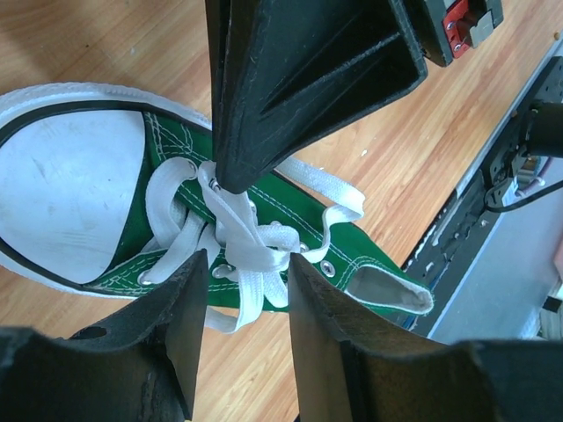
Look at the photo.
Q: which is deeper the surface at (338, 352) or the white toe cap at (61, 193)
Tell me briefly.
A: The more distant is the white toe cap at (61, 193).
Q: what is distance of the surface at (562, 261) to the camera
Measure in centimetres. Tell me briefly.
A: It's about 73.7 cm away.
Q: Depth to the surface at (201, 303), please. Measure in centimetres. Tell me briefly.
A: 11.9 cm or so.
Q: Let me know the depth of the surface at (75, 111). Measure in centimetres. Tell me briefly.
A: 12.8 cm.
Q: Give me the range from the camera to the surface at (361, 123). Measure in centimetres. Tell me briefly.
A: The surface at (361, 123) sits about 28.9 cm away.
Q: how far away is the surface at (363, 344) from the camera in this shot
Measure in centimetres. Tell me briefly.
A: Estimated at 7.0 cm.
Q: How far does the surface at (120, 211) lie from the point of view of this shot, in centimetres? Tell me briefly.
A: The camera is 13.9 cm from the surface at (120, 211).
